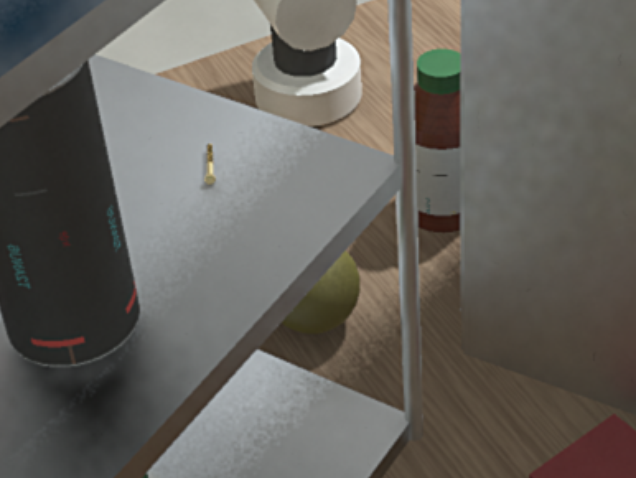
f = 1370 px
direct distance the can seen at (x=53, y=228)–the point at (x=542, y=434) (metres): 0.353
camera depth of the point at (x=56, y=297) (metres): 0.515
the can seen at (x=53, y=228) depth estimate (metres): 0.494
lens-to-point at (x=542, y=434) distance (metres): 0.749
measured depth of the point at (x=7, y=309) (metres): 0.528
the point at (x=287, y=406) depth value (metres): 0.759
distance the point at (x=7, y=309) to the point at (x=445, y=109) (metres): 0.368
